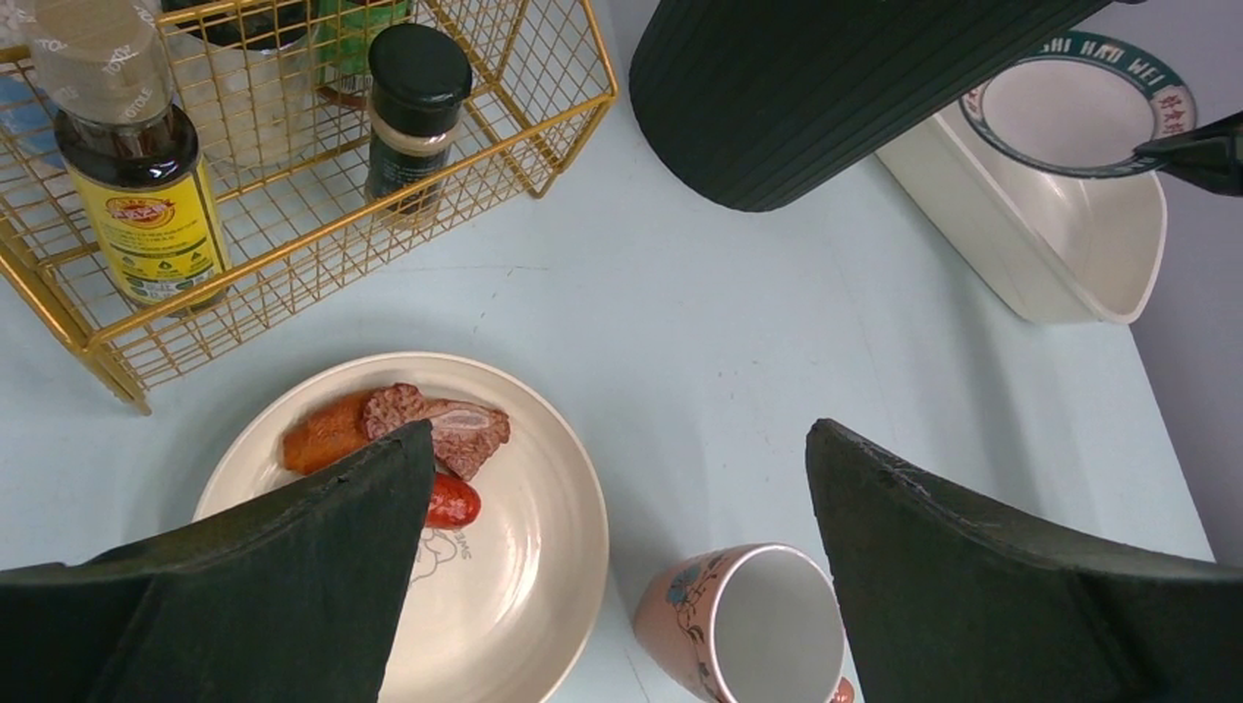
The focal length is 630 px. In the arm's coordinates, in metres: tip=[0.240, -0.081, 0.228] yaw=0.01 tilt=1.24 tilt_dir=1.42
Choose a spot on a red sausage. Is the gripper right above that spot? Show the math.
Red sausage: pixel (455, 498)
Going straight down, the gripper lands at: (459, 507)
Error right in the picture ≈ -0.002 m
Error up in the picture ≈ 0.004 m
Picture right, in the arm's axes = (cos(yaw), sin(yaw)) = (cos(0.01), sin(0.01)) = (1.000, 0.010)
Picture up, in the arm's axes = (-sin(yaw), cos(yaw)) = (-0.010, 1.000)
Move = error right × picture right + error up × picture up = -0.002 × (1.000, 0.010) + 0.004 × (-0.010, 1.000) = (-0.002, 0.004) m
New position = tip + move = (0.240, -0.081) + (-0.002, 0.004) = (0.238, -0.077) m
Distance to move = √((-0.002)² + 0.004²) = 0.004 m
Lined up (within 0.02 m)? 0.004 < 0.02, so yes
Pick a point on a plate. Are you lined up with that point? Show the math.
Plate: pixel (506, 579)
Going straight down, the gripper lands at: (459, 507)
Error right in the picture ≈ 0.033 m
Error up in the picture ≈ -0.035 m
Picture right, in the arm's axes = (cos(yaw), sin(yaw)) = (cos(0.01), sin(0.01)) = (1.000, 0.010)
Picture up, in the arm's axes = (-sin(yaw), cos(yaw)) = (-0.010, 1.000)
Move = error right × picture right + error up × picture up = 0.033 × (1.000, 0.010) + (-0.035) × (-0.010, 1.000) = (0.033, -0.035) m
New position = tip + move = (0.240, -0.081) + (0.033, -0.035) = (0.273, -0.116) m
Distance to move = √(0.033² + (-0.035)²) = 0.048 m
Lined up (within 0.02 m)? 0.048 ≥ 0.02, so no
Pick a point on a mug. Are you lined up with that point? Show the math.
Mug: pixel (739, 630)
Going straight down, the gripper lands at: (459, 507)
Error right in the picture ≈ 0.161 m
Error up in the picture ≈ -0.065 m
Picture right, in the arm's axes = (cos(yaw), sin(yaw)) = (cos(0.01), sin(0.01)) = (1.000, 0.010)
Picture up, in the arm's axes = (-sin(yaw), cos(yaw)) = (-0.010, 1.000)
Move = error right × picture right + error up × picture up = 0.161 × (1.000, 0.010) + (-0.065) × (-0.010, 1.000) = (0.162, -0.063) m
New position = tip + move = (0.240, -0.081) + (0.162, -0.063) = (0.402, -0.144) m
Distance to move = √(0.162² + (-0.063)²) = 0.174 m
Lined up (within 0.02 m)? 0.174 ≥ 0.02, so no
